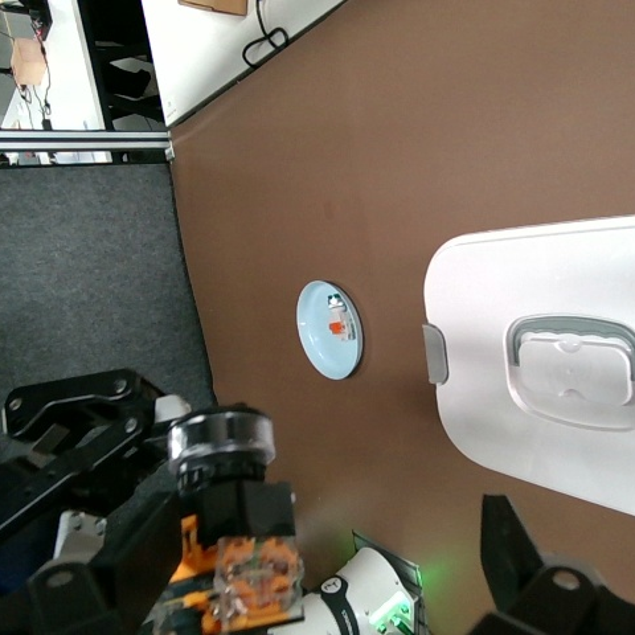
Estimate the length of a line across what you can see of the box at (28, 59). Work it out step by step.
Physical span ≈ 20.3 cm
Edges: (28, 39), (28, 85)
Span in the image = 85 - 39 = 46 px
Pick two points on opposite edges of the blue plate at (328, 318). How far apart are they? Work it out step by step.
Physical span ≈ 18.3 cm
Edges: (314, 282), (345, 378)
Span in the image = √((345 - 314)² + (378 - 282)²) = 101 px
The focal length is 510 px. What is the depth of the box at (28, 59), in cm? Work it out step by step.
Distance = focal length × physical span / span in the image = 510 × 20.3 / 46 = 225.1 cm
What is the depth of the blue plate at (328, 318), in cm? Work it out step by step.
Distance = focal length × physical span / span in the image = 510 × 18.3 / 101 = 92.4 cm
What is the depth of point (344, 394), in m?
0.970
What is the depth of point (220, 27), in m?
1.030
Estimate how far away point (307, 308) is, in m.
0.972
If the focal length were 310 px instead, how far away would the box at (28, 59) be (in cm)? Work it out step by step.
Distance = focal length × physical span / span in the image = 310 × 20.3 / 46 = 136.8 cm
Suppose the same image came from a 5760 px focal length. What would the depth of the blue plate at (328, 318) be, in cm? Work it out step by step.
Distance = focal length × physical span / span in the image = 5760 × 18.3 / 101 = 1043.6 cm
